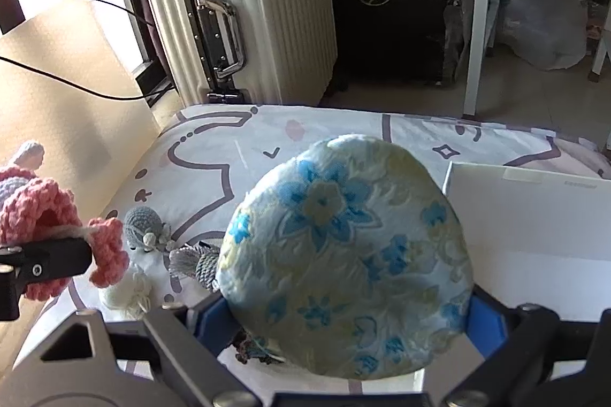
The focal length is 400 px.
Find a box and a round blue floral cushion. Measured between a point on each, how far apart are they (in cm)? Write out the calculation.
Box: pixel (576, 246), depth ≈ 37.6 cm
Round blue floral cushion: pixel (344, 265), depth ≈ 11.2 cm
Offset in the image plane ≈ 24.3 cm
Depth offset = 37.6 − 11.2 = 26.4 cm
Distance = √(offset in the image plane² + depth offset²) = √(24.3² + 26.4²) = 35.9 cm
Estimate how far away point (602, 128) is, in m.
0.818
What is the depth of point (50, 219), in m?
0.143
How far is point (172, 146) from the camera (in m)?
0.584
